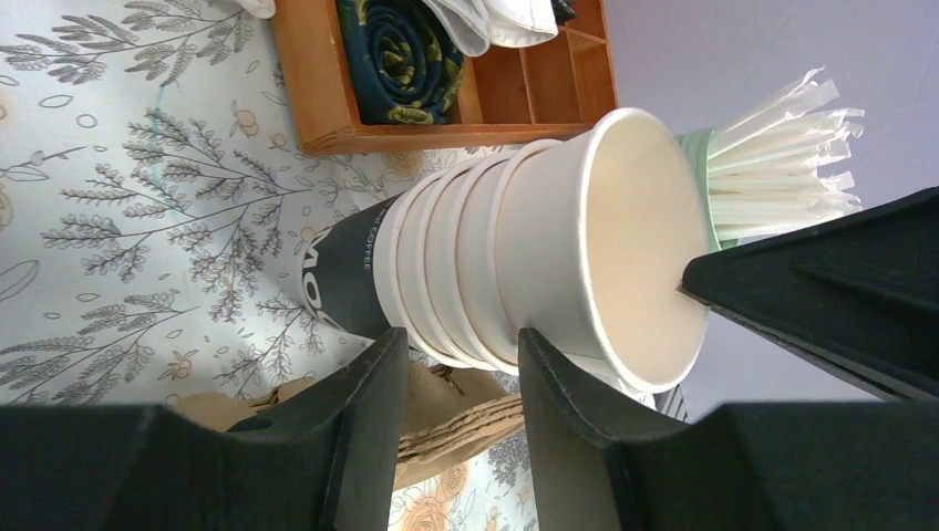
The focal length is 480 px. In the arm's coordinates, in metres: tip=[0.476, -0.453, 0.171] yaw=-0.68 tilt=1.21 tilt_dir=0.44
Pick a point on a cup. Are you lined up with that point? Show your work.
Cup: pixel (601, 235)
Going straight down, the gripper lands at: (248, 330)
Gap right in the image ≈ 0.065 m
Gap up in the image ≈ 0.039 m
Image right, in the arm's axes = (cos(yaw), sin(yaw)) = (cos(-0.68), sin(-0.68)) = (0.778, -0.629)
Image up, in the arm's axes = (-sin(yaw), cos(yaw)) = (0.629, 0.778)
Move = gap right · image right + gap up · image up = 0.065 · (0.778, -0.629) + 0.039 · (0.629, 0.778) = (0.075, -0.011) m
Goal = tip + move = (0.476, -0.453) + (0.075, -0.011) = (0.551, -0.464) m
Distance to move = √(0.075² + (-0.011)²) = 0.076 m
Lined up (within 0.02 m)? 0.076 ≥ 0.02, so no
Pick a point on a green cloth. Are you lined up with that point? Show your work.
Green cloth: pixel (402, 54)
Going straight down, the gripper lands at: (248, 330)
Gap right in the image ≈ 0.058 m
Gap up in the image ≈ 0.161 m
Image right, in the arm's axes = (cos(yaw), sin(yaw)) = (cos(-0.68), sin(-0.68)) = (0.778, -0.629)
Image up, in the arm's axes = (-sin(yaw), cos(yaw)) = (0.629, 0.778)
Move = gap right · image right + gap up · image up = 0.058 · (0.778, -0.629) + 0.161 · (0.629, 0.778) = (0.146, 0.089) m
Goal = tip + move = (0.476, -0.453) + (0.146, 0.089) = (0.622, -0.364) m
Distance to move = √(0.146² + 0.089²) = 0.171 m
Lined up (within 0.02 m)? 0.171 ≥ 0.02, so no
